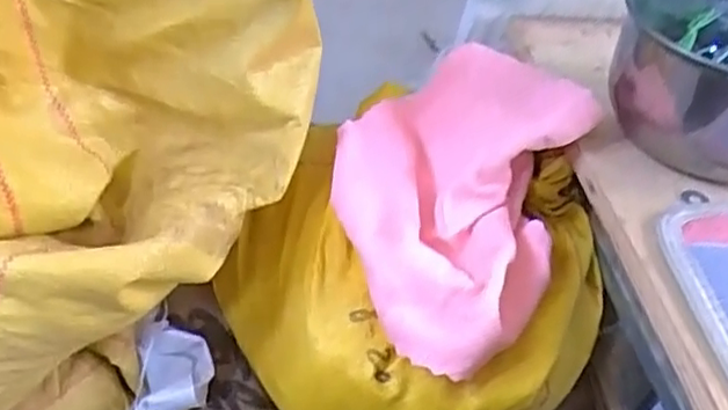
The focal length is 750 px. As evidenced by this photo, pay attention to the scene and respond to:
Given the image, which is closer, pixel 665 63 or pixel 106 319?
pixel 106 319

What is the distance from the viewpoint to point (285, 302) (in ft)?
1.717

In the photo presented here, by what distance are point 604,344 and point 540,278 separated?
0.106 meters

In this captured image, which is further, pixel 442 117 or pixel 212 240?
pixel 442 117

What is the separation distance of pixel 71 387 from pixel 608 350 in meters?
0.403

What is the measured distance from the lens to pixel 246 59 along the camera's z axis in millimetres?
536

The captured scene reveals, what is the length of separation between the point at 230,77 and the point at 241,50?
0.021 metres

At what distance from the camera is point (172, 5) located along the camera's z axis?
1.630ft

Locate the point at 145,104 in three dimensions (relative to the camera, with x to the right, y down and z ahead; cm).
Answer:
(-14.8, -6.8, 50.9)

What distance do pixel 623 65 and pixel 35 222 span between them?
0.425 meters

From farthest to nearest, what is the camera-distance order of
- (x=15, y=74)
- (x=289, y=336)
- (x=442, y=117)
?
(x=442, y=117), (x=289, y=336), (x=15, y=74)

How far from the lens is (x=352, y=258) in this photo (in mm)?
528

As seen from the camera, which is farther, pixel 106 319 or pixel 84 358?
pixel 84 358

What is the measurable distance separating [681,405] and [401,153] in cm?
26.4

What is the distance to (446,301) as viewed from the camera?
0.479m

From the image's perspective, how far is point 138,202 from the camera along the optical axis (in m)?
0.488

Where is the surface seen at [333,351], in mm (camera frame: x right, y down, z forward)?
(-20, 95, 488)

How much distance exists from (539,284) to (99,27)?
339mm

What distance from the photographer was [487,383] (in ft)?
1.613

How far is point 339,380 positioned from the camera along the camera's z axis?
1.593 feet

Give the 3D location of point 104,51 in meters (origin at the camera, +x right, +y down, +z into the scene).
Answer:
(-0.163, -0.097, 0.473)

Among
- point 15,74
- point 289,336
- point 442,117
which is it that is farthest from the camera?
point 442,117

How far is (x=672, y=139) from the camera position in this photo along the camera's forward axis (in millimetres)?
528
